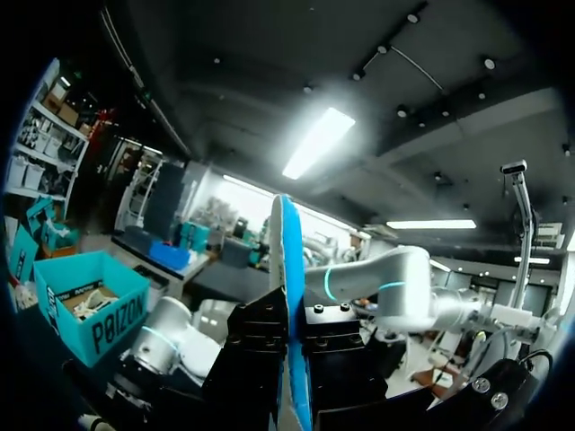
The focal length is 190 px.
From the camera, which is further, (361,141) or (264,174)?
(264,174)

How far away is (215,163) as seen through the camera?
4.86 meters

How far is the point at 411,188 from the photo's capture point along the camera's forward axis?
283.4 centimetres

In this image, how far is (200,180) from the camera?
485.6 centimetres

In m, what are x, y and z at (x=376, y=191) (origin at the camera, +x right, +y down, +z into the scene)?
(1.799, -0.618, 3.755)

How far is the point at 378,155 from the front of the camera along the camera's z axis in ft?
7.95

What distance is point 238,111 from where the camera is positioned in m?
2.95

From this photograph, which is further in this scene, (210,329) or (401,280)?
(210,329)

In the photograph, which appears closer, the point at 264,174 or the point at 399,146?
the point at 399,146

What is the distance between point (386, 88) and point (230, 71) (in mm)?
2105

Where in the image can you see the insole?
(287,269)

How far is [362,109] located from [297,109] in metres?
0.97

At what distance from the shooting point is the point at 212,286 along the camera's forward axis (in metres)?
1.25

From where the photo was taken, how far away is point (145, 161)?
3.77m

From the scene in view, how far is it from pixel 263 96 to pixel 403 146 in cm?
209.9

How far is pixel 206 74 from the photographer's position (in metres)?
2.12

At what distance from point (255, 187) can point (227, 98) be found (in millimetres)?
2764

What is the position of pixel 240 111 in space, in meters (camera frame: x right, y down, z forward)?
(-0.941, -1.959, 2.927)
